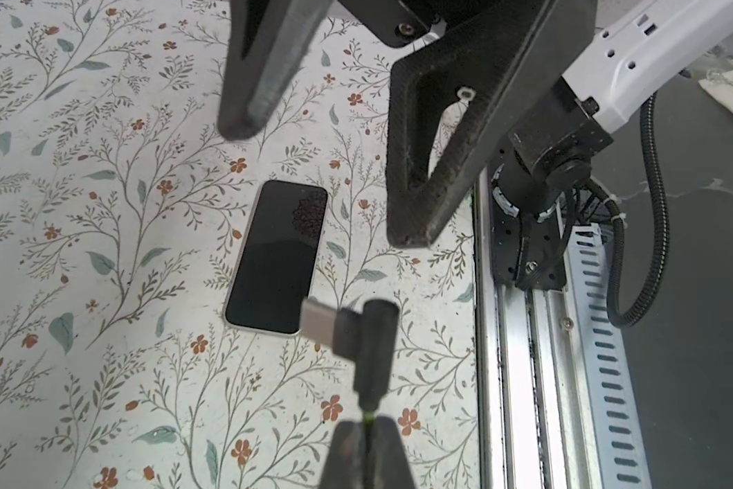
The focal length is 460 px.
Q: How far does the phone seen at (x=276, y=257) extend at its longest? (Unit: centimetres) Round it.
A: 14cm
Q: Planning a pinch grasp: is the phone seen at (x=276, y=257) narrower than the 3cm finger gap?
A: nope
Q: Camera-to-phone seen at (x=276, y=257) range? (Unit: centimetres) Round it.
A: 44cm
